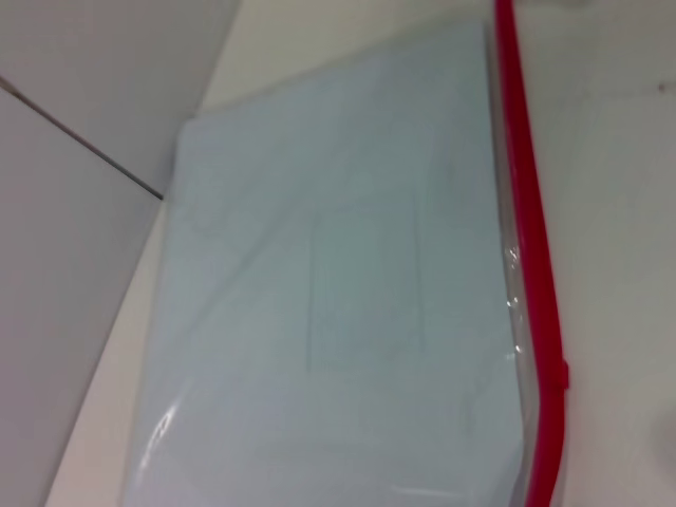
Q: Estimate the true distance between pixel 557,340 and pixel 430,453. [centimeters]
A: Estimated: 6.8 cm.
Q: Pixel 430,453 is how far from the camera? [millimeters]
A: Somewhere near 261 mm.
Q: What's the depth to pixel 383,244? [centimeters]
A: 32.0 cm.
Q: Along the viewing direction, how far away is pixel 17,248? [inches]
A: About 14.2 in.
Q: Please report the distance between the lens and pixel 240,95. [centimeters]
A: The camera is 44.2 cm from pixel 240,95.
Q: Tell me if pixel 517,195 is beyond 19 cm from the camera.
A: Yes.
